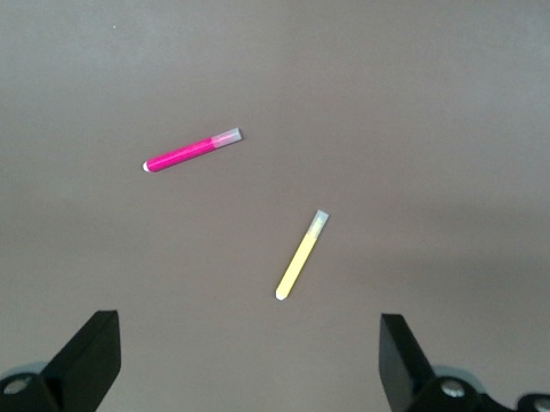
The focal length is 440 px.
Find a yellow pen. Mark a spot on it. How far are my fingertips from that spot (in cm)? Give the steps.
Where the fingertips would meet: pixel (254, 323), depth ≈ 16.4 cm
Yellow pen: pixel (301, 256), depth ≈ 58.3 cm
Ahead = object depth − fingertip depth = 58.3 − 16.4 = 41.9 cm
Right of the fingertips ≈ 3.5 cm
Down from the fingertips ≈ 6.4 cm
Total distance = √(ahead² + right² + down²) = √(41.9² + 3.5² + 6.4²) = 42.5 cm
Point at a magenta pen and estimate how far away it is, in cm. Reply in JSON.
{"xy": [194, 151], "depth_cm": 56.8}
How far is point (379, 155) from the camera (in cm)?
56.0
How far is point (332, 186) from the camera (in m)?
0.569
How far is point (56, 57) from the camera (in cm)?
56.2
